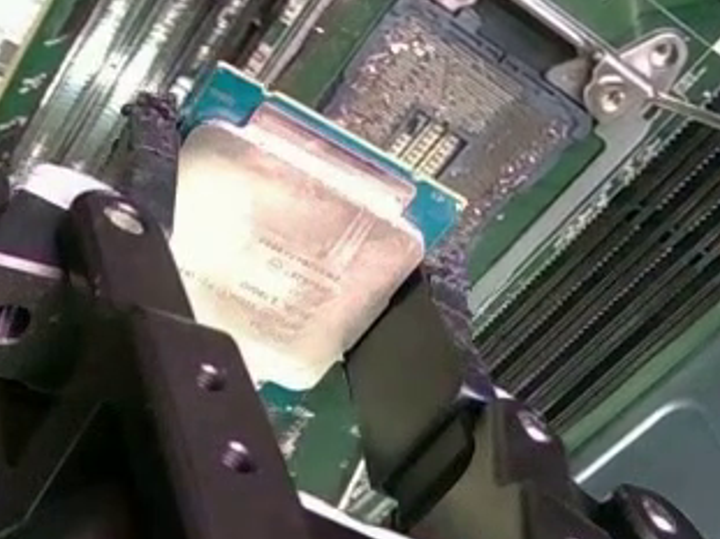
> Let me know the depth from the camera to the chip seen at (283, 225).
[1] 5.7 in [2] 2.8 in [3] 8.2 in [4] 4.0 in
[1]
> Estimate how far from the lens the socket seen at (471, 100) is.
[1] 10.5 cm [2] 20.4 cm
[2]
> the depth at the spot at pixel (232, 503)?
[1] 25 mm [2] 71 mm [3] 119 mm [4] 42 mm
[2]
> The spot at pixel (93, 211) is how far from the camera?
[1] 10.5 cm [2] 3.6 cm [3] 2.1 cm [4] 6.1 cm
[1]
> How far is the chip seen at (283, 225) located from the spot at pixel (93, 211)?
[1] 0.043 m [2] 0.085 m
[1]
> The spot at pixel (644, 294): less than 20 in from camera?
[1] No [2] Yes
[2]
